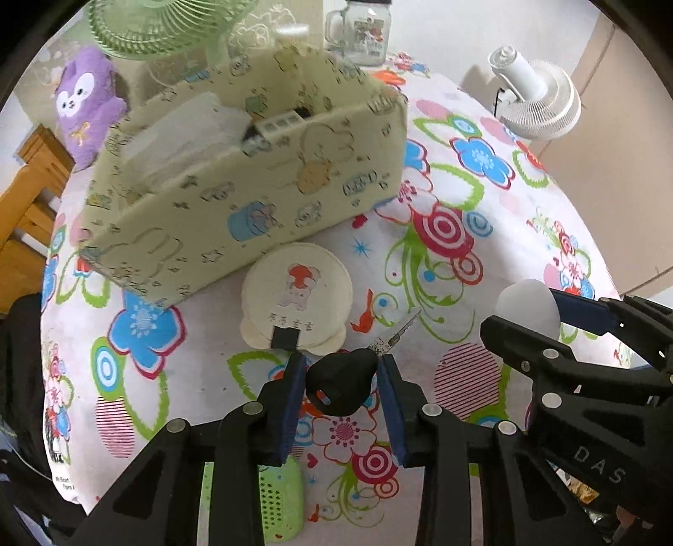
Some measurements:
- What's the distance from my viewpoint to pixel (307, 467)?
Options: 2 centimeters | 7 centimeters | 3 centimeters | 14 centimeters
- 14 centimeters
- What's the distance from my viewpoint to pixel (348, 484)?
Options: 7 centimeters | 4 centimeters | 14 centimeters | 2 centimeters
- 14 centimeters
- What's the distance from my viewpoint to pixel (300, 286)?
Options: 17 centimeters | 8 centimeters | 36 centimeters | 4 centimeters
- 17 centimeters
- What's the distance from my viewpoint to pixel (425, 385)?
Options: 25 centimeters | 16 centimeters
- 16 centimeters
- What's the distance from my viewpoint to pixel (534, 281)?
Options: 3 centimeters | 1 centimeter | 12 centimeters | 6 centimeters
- 12 centimeters
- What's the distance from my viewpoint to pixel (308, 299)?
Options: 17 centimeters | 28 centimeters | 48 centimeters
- 17 centimeters
